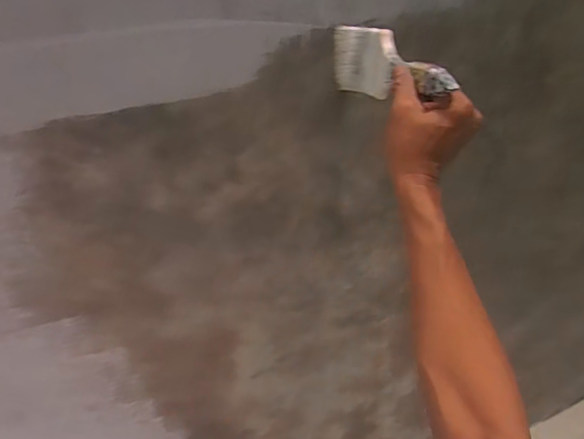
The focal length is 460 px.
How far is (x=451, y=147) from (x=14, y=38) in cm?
42.9

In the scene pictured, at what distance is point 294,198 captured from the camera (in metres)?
0.66

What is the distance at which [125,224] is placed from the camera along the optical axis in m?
0.57

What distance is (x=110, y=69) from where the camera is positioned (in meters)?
0.49

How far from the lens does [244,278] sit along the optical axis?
70.1cm

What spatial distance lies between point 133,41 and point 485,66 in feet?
1.58

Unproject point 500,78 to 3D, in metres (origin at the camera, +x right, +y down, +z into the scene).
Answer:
(0.314, -0.212, 0.691)

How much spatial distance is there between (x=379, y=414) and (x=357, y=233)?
54.1 cm

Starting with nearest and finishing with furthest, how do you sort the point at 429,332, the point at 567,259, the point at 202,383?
1. the point at 429,332
2. the point at 202,383
3. the point at 567,259

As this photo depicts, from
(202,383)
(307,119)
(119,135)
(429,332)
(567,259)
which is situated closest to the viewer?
(429,332)

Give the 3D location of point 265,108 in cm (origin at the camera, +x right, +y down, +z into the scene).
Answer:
(-3.2, -13.6, 56.4)

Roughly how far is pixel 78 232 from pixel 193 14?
11.20 inches

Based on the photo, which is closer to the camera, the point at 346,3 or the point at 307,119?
the point at 346,3

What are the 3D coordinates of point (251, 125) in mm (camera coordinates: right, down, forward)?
(-50, -117, 569)

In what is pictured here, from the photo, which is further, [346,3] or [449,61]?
[449,61]

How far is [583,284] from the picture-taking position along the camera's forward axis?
46.52 inches

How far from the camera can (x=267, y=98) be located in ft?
1.83

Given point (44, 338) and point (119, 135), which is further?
point (44, 338)

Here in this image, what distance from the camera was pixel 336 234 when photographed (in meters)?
0.72

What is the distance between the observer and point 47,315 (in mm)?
601

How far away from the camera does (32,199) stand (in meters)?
0.52

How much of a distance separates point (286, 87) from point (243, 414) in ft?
1.99

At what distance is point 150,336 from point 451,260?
0.46 m
